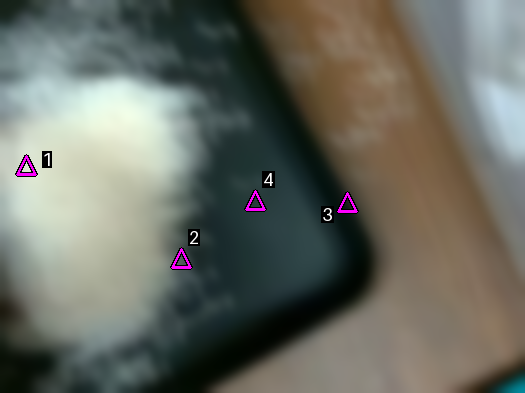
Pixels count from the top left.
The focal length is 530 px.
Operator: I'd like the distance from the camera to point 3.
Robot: 296 millimetres
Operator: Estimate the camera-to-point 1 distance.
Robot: 277 millimetres
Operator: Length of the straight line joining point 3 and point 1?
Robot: 169 millimetres
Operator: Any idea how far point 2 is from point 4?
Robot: 49 millimetres
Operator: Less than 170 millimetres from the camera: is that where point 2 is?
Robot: no
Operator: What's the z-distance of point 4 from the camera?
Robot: 289 millimetres
